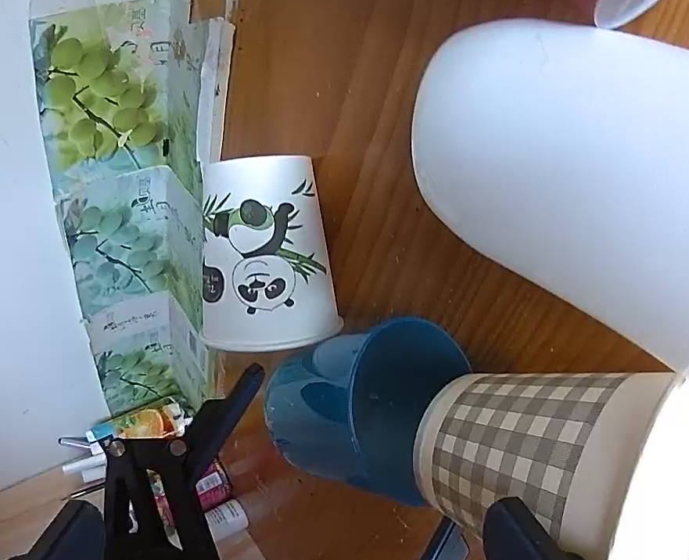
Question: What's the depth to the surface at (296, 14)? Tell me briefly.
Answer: Around 207mm.

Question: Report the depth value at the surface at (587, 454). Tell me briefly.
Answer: 94mm from the camera.

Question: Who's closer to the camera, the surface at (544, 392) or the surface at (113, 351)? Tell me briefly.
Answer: Should be the surface at (544, 392).

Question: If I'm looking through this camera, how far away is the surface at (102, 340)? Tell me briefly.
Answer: Approximately 476mm.

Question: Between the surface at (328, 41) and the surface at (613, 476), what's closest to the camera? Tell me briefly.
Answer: Should be the surface at (613, 476).

